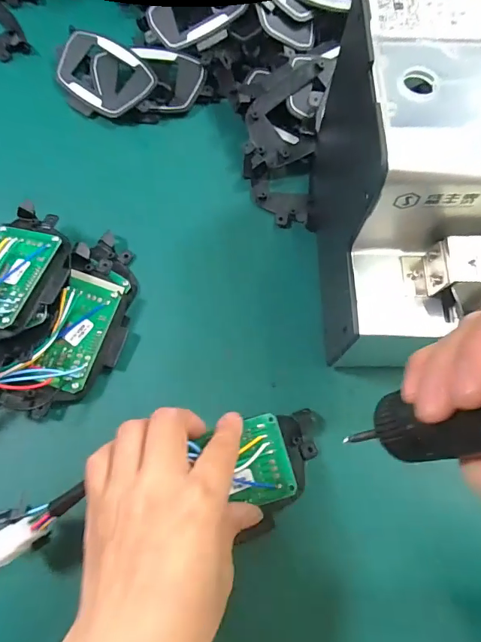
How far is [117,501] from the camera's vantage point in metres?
0.197

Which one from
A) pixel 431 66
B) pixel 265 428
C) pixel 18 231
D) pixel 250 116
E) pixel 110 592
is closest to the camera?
pixel 110 592

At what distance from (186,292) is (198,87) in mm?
193

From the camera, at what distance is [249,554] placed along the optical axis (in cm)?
25.5

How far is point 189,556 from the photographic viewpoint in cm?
17.6

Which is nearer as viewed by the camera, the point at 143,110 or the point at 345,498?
the point at 345,498

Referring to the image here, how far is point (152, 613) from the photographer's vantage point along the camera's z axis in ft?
0.545

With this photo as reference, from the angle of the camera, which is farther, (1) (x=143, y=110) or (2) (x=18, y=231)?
(1) (x=143, y=110)

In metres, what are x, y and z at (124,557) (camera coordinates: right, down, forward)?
(-0.050, 0.102, 0.180)

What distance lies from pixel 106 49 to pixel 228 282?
0.796 feet

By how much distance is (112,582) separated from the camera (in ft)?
0.580

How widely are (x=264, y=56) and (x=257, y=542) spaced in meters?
0.391

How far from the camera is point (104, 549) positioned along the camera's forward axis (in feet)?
0.615

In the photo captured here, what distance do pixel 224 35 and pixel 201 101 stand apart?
0.197 ft

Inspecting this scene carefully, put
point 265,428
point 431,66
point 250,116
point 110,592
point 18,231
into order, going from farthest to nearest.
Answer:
1. point 250,116
2. point 18,231
3. point 265,428
4. point 431,66
5. point 110,592

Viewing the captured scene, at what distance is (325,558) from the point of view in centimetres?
26.2

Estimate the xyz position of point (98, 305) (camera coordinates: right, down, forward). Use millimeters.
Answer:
(-100, -11, 296)

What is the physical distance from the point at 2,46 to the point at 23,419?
1.157ft

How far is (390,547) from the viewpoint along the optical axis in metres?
0.261

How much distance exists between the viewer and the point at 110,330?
29.7 cm

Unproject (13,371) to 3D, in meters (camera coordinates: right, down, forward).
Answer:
(-0.148, 0.033, 0.272)

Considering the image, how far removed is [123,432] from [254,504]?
0.292ft

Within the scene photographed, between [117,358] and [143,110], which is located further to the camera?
[143,110]
